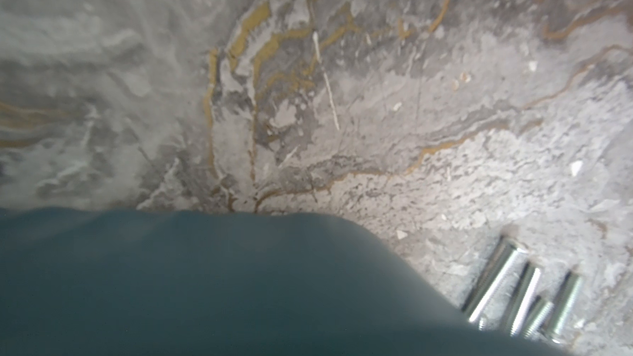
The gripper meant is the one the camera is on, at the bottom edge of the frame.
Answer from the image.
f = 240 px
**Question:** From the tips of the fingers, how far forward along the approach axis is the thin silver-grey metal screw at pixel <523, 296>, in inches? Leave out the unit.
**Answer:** 0.8

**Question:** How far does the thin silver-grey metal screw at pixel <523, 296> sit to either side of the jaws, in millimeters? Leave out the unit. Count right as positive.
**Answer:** +94

